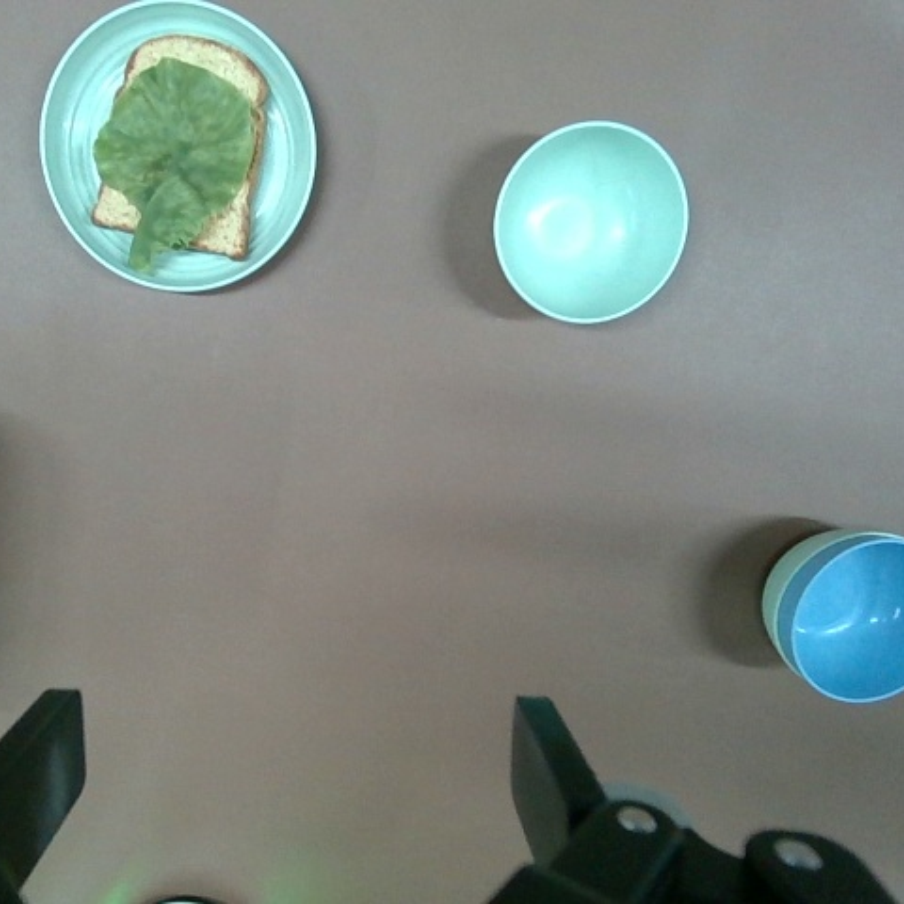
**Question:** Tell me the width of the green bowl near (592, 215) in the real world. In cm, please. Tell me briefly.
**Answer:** The physical width of the green bowl near (592, 215) comes out to 13.4 centimetres.

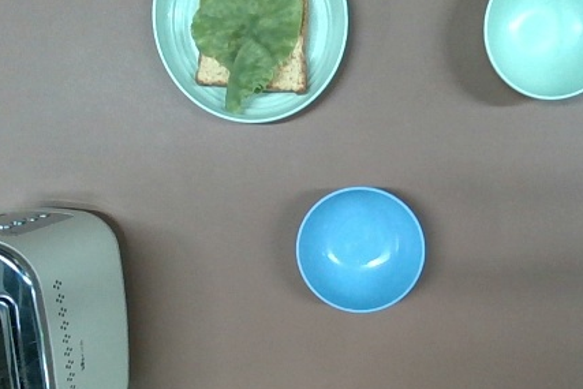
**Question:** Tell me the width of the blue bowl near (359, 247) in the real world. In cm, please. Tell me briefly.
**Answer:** The physical width of the blue bowl near (359, 247) comes out to 13.6 centimetres.

